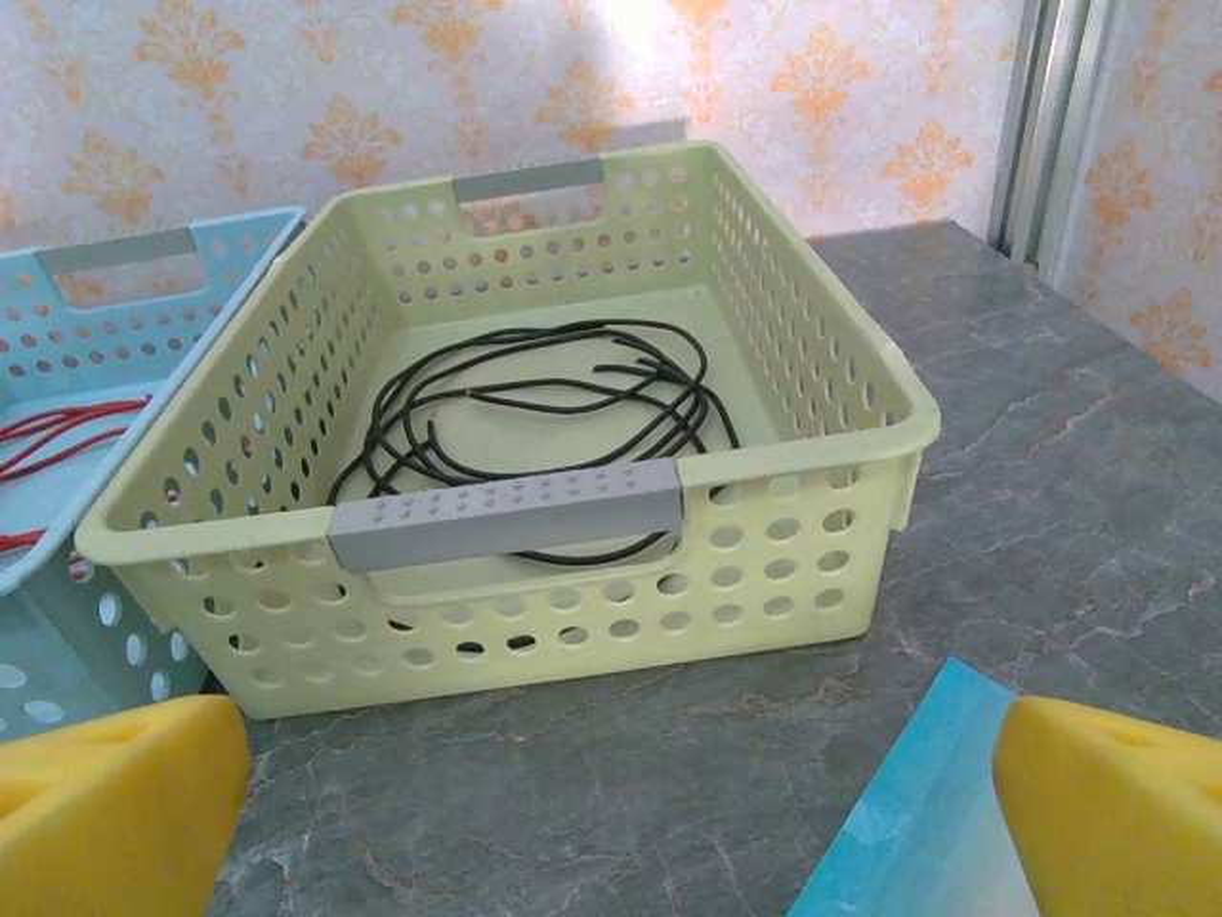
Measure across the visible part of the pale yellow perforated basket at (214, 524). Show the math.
Real span ≈ 20.7 cm
Edges: (112, 482), (910, 370)
Span in pixels = sqrt((910 - 112)^2 + (482 - 370)^2) = 806 px
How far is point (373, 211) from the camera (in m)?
0.402
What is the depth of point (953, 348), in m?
0.360
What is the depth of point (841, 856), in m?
0.170
